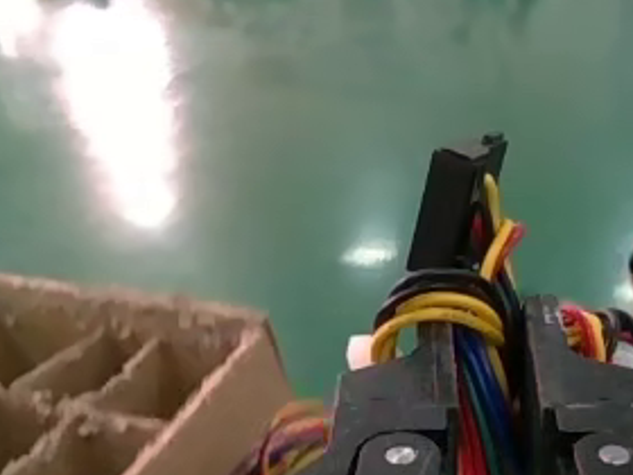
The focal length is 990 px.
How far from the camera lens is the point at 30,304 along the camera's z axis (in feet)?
2.517

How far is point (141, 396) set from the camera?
68.5cm

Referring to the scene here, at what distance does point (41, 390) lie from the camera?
69.1 centimetres

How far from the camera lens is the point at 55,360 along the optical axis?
27.66 inches

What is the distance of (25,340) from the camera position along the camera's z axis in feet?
2.563

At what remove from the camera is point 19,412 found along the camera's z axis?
67.2 centimetres
